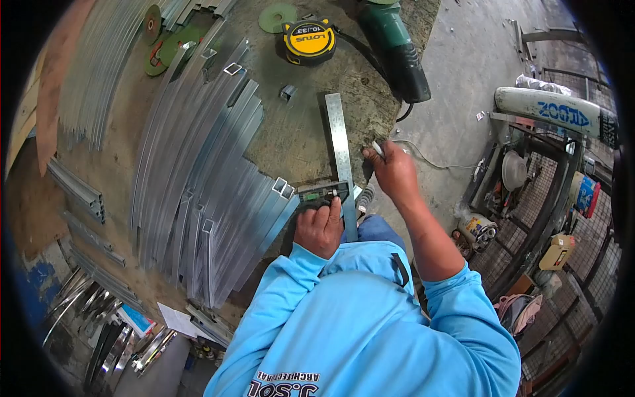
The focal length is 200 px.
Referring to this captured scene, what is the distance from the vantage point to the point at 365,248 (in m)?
0.538

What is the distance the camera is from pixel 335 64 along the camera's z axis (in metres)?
0.313

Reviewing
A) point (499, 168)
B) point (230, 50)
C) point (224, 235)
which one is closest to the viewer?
point (230, 50)

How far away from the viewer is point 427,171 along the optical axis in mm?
1175

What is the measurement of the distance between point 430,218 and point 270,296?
1.045ft

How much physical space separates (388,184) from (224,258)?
0.394 m

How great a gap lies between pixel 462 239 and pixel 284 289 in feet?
4.953

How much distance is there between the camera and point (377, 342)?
0.206 meters

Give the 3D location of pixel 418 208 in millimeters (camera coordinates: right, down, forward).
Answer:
(172, 20, 317)

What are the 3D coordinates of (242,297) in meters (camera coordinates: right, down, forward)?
(-0.219, 0.295, 0.518)

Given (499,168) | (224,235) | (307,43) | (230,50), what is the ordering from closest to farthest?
(307,43)
(230,50)
(224,235)
(499,168)

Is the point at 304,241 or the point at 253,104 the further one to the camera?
the point at 304,241

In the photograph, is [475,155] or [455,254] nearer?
[455,254]

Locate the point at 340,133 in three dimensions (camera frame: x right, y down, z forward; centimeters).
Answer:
(4.1, -11.1, 34.0)

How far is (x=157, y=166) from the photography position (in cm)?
32.9

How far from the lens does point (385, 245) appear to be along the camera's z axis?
0.549 metres

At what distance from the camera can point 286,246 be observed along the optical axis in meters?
0.456

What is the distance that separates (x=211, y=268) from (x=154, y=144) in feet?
1.084

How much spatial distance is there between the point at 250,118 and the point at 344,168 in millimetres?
191

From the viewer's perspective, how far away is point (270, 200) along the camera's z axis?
15.20 inches

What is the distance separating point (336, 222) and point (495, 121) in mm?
1670

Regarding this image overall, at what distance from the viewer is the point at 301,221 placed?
399mm

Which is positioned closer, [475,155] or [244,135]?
[244,135]
